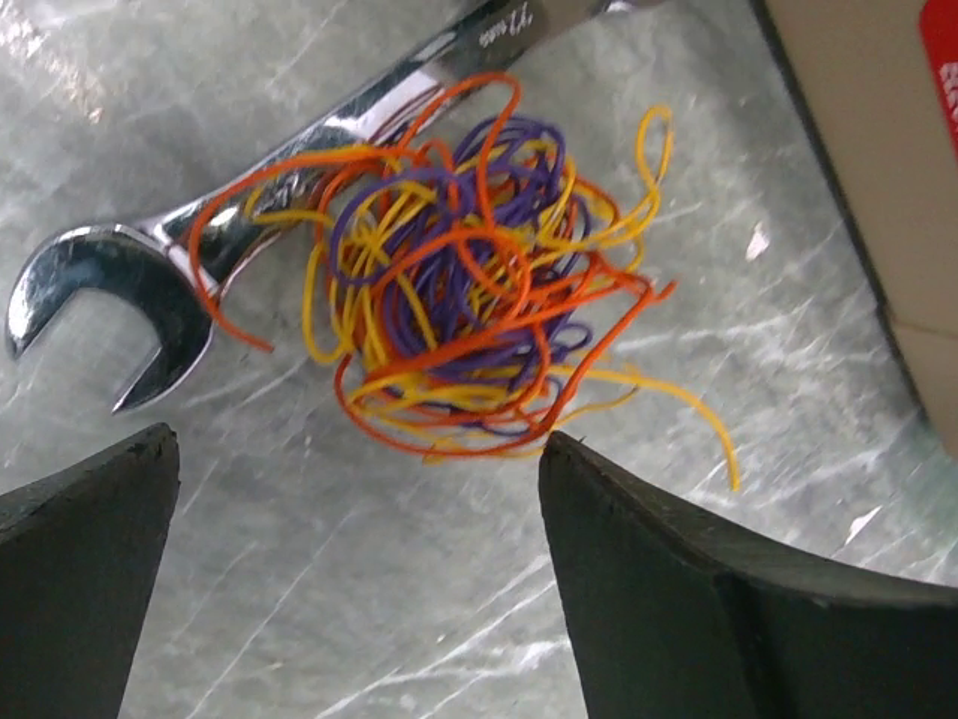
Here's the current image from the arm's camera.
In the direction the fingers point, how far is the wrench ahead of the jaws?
0.041 metres

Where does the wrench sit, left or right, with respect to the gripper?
left

